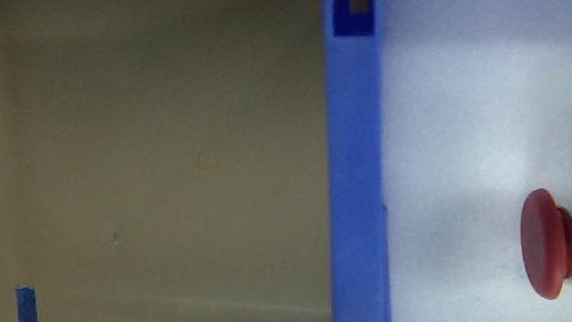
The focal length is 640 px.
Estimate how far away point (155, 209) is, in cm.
29.4
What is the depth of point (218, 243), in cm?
29.4
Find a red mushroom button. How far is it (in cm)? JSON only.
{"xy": [549, 243], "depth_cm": 21.8}
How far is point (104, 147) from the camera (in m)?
0.290
